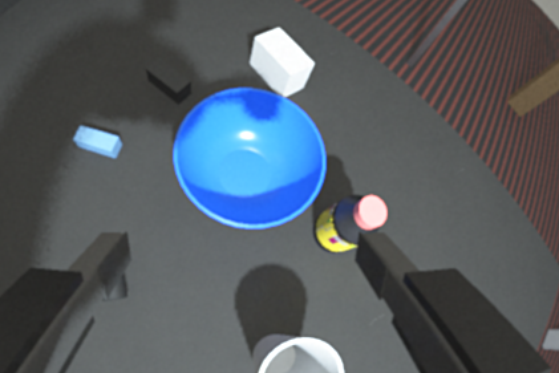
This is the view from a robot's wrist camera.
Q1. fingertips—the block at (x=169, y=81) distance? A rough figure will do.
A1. The distance from the fingertips to the block at (x=169, y=81) is 324 mm.

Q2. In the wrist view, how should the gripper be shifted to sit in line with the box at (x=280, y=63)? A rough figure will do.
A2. You point straight at the box at (x=280, y=63) after moving 48 mm to the right and 111 mm up.

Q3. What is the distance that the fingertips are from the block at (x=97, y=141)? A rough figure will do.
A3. The straight-line distance between the gripper tips and the block at (x=97, y=141) is 308 mm.

